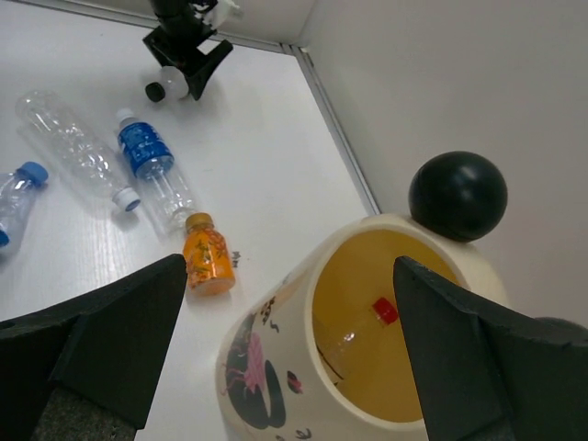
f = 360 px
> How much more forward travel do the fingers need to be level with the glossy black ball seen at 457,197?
4.0 inches
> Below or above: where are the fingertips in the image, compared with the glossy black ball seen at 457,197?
below
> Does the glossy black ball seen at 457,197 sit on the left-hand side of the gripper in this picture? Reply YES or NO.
NO
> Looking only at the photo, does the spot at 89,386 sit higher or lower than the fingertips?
lower
